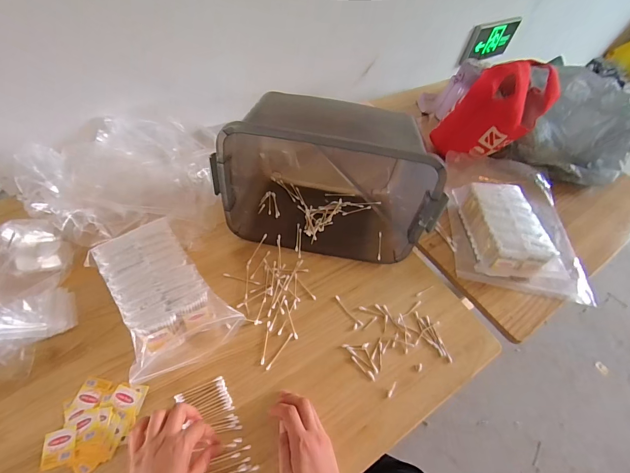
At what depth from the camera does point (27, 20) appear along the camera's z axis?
21.26 inches

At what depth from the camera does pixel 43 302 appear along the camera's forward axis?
1.637ft

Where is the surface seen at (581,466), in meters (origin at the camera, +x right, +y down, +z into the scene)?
(0.815, 0.707, 0.973)

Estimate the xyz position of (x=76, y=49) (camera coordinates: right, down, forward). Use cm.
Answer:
(-46.7, -36.5, 60.4)

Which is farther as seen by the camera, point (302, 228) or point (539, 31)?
point (539, 31)

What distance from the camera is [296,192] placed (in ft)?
2.423

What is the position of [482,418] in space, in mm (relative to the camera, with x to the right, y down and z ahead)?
(530, 578, 1003)

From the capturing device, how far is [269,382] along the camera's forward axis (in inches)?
19.19

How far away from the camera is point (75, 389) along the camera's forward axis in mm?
462

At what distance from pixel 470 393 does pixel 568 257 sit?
0.554m

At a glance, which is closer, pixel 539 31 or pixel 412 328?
pixel 412 328

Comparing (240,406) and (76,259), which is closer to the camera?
(240,406)

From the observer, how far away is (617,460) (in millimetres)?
992

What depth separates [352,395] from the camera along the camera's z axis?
19.52 inches

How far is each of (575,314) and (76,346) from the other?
4.988 ft

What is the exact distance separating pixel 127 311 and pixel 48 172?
1.111 ft

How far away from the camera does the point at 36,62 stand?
1.884 ft

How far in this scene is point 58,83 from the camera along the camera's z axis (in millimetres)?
608

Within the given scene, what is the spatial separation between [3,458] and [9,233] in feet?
1.167

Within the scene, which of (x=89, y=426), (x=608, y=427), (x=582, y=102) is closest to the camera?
(x=89, y=426)

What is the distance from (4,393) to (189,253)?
0.325 metres

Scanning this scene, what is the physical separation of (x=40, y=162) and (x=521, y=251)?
956mm

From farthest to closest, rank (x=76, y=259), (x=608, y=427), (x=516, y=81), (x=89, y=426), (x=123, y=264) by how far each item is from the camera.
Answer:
(x=608, y=427) → (x=516, y=81) → (x=76, y=259) → (x=123, y=264) → (x=89, y=426)
